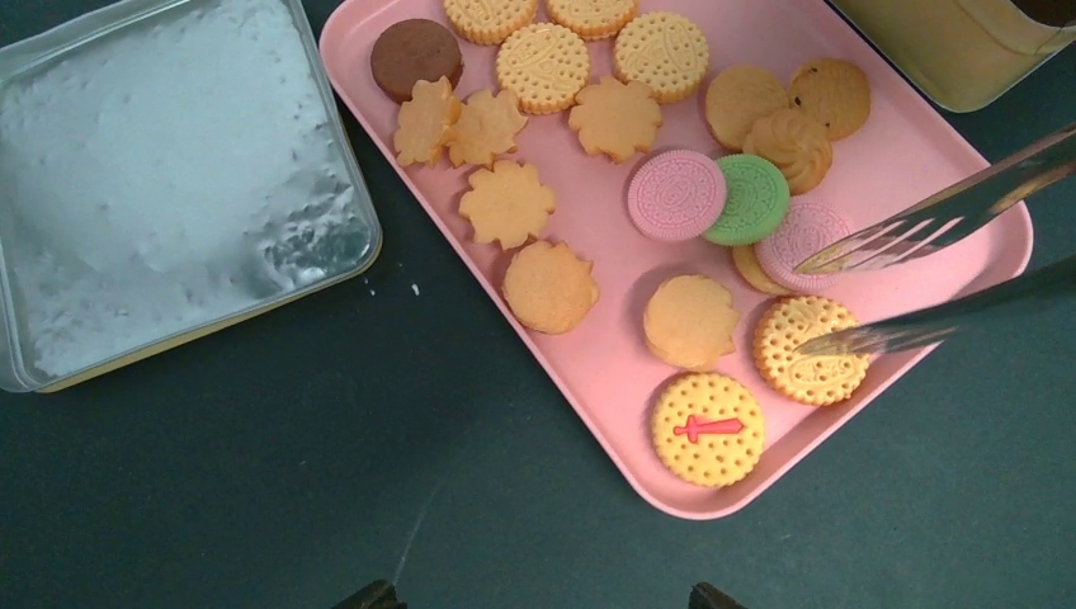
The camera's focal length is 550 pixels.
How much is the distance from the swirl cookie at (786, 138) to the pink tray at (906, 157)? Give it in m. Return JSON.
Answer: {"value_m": 0.064}
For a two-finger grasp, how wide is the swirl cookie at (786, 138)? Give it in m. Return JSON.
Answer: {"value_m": 0.039}
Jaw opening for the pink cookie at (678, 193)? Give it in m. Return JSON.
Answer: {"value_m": 0.043}
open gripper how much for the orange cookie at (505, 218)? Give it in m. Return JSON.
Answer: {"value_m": 0.037}
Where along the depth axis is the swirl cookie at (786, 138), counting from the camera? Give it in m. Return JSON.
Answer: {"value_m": 0.251}
